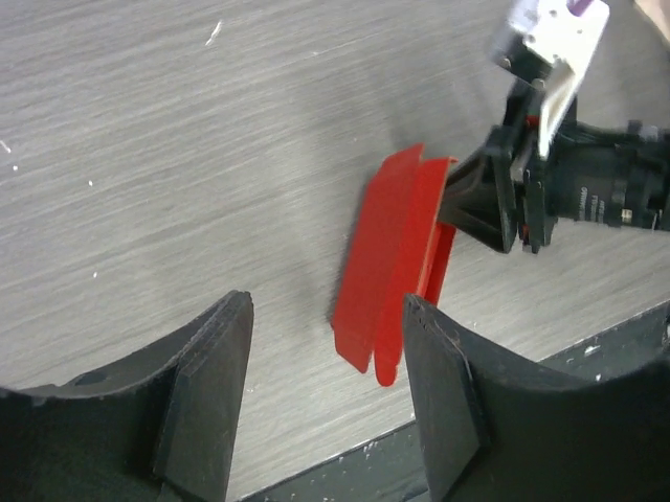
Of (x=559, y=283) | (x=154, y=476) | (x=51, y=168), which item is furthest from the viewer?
(x=559, y=283)

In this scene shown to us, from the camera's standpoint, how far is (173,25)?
0.333 m

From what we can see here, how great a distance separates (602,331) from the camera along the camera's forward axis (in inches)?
15.48

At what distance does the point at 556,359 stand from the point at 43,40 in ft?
1.693

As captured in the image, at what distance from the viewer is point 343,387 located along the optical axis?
1.158ft

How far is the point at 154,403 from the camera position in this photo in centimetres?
6.7

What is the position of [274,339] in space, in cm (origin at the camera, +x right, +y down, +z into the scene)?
(-5.1, 7.2, 34.4)

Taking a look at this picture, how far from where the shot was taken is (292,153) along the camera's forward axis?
1.143ft

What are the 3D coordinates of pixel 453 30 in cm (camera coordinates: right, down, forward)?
(10.8, -20.4, 37.3)

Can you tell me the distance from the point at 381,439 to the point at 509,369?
1.028ft

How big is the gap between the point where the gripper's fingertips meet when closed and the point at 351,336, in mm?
147

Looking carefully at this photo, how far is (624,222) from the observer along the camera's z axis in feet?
0.768

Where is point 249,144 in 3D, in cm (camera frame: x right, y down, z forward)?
(-7.2, -9.0, 34.2)

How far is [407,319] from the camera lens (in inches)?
5.32

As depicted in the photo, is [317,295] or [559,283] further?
[559,283]

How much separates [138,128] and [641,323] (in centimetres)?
49.5

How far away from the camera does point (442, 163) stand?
24.5 centimetres

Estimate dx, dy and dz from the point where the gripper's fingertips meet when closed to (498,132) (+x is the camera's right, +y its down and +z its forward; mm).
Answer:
(98, -89, 88)

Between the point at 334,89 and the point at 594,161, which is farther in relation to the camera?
the point at 334,89

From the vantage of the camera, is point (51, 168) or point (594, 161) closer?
point (594, 161)

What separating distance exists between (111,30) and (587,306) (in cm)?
48.4

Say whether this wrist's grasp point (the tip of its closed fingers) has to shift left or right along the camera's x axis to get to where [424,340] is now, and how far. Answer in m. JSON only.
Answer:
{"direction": "right", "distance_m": 0.027}

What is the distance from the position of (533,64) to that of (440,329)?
16.1 centimetres

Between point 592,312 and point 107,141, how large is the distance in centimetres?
45.7

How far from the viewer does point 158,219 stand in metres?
0.330

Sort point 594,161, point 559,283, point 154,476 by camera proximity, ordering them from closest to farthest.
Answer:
point 154,476
point 594,161
point 559,283

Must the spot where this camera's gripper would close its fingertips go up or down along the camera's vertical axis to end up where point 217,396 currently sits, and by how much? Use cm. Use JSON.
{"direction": "down", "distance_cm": 1.8}
